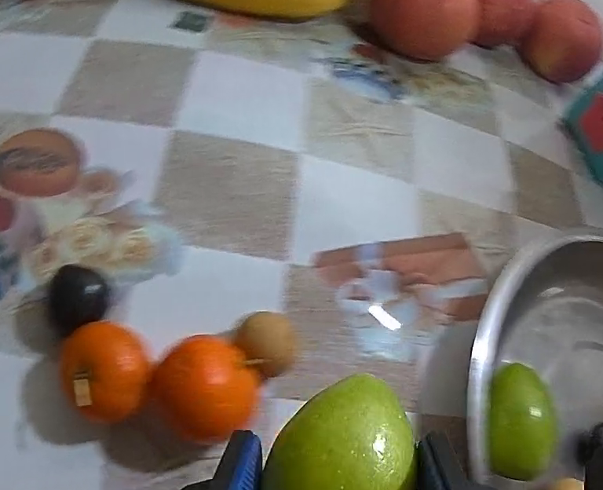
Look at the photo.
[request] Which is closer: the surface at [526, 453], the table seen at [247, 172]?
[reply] The surface at [526, 453].
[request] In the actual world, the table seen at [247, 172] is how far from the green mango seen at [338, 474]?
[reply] 166 mm.
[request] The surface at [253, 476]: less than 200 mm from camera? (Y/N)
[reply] Y.
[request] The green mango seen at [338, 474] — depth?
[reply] 97 mm.
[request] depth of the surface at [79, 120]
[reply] 226 mm.
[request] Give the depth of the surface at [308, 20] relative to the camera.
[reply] 306 mm.
